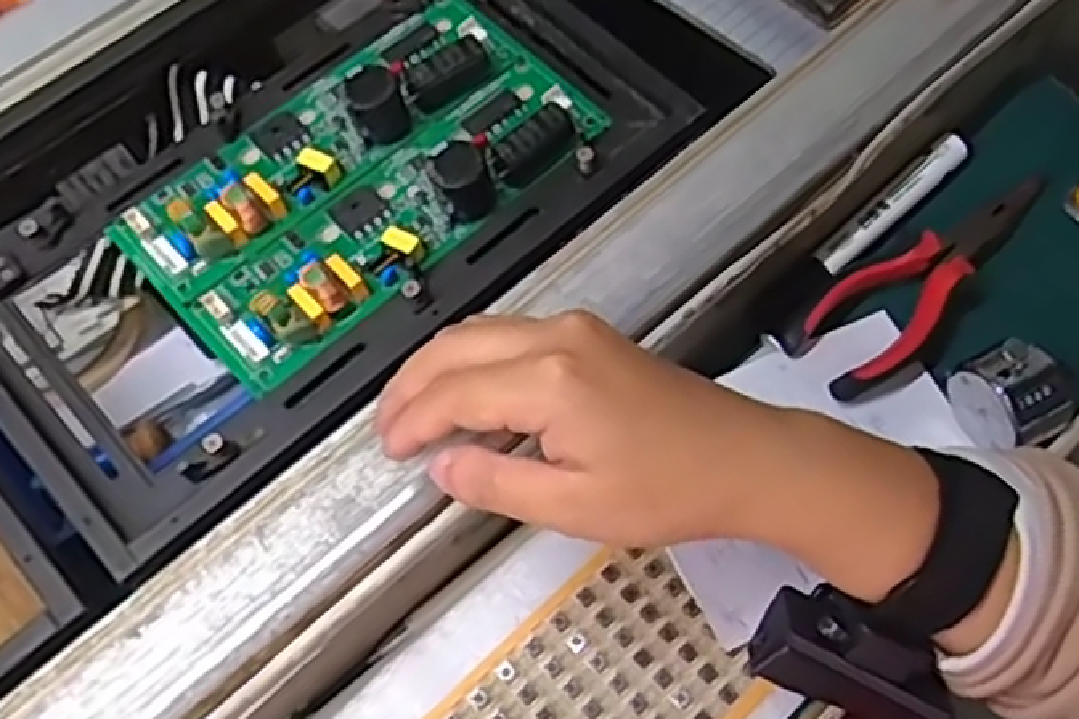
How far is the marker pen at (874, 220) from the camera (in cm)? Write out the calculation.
Edges: (761, 326), (960, 137)
True size across the line of sight: about 12.6 cm
Size in pixels = sqrt((960 - 761)^2 + (326 - 137)^2) = 274 px
Focal length: about 1030 px
Distance = focal length * true size / size in pixels = 1030 * 12.6 / 274 = 47.4 cm
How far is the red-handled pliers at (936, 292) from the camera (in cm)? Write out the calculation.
Edges: (1039, 177), (831, 392)
True size across the line of sight: about 13.4 cm
Size in pixels = sqrt((1039 - 831)^2 + (392 - 177)^2) = 299 px
Distance = focal length * true size / size in pixels = 1030 * 13.4 / 299 = 46.2 cm
